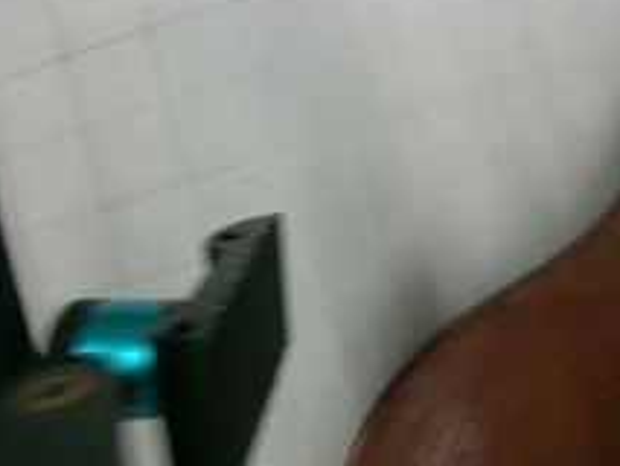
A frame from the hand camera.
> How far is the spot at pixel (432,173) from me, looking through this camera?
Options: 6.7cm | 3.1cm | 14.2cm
14.2cm
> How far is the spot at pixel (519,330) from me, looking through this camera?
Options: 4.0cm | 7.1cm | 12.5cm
12.5cm
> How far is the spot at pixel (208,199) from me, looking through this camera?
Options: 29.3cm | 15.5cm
15.5cm
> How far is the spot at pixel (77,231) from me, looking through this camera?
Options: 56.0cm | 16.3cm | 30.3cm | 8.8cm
16.3cm
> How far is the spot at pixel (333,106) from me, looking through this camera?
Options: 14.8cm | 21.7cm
14.8cm
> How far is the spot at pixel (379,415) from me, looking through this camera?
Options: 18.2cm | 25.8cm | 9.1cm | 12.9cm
12.9cm
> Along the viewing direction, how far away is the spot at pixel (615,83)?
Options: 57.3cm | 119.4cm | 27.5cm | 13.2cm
13.2cm
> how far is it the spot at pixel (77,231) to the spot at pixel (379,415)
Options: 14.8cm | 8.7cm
8.7cm
